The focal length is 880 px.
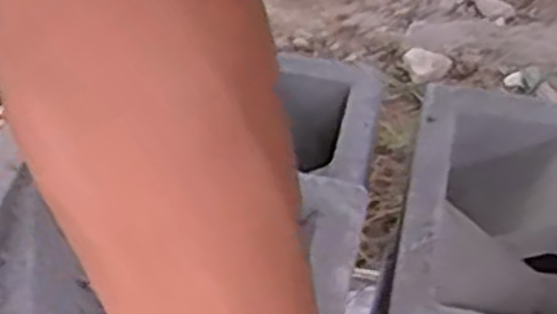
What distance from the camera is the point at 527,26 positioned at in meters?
1.60

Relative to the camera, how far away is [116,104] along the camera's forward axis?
22.0cm

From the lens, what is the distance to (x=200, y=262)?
0.24 metres

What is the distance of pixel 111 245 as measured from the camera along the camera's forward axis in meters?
0.25

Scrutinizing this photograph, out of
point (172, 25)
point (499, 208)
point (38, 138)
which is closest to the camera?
point (172, 25)

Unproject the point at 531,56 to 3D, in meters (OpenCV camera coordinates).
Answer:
(0.416, -0.165, 1.495)

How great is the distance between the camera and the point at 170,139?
8.76 inches

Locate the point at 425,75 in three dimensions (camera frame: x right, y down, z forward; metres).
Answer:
(0.236, -0.131, 1.453)

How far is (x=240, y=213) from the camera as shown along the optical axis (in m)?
0.23

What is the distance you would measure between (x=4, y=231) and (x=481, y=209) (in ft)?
1.04

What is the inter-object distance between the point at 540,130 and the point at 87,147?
43.0 cm

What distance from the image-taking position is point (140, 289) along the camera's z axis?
9.78 inches

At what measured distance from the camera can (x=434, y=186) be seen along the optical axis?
58.1cm

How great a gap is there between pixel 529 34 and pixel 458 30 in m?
0.12

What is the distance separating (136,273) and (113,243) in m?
0.01

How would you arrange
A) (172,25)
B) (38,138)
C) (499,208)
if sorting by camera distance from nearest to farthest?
(172,25), (38,138), (499,208)

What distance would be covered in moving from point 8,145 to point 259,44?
0.829ft

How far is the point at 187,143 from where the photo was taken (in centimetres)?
22.4

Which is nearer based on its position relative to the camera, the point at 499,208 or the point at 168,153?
the point at 168,153

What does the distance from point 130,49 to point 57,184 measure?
0.06m

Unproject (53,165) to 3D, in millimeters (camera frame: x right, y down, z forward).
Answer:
(-64, 2, 245)
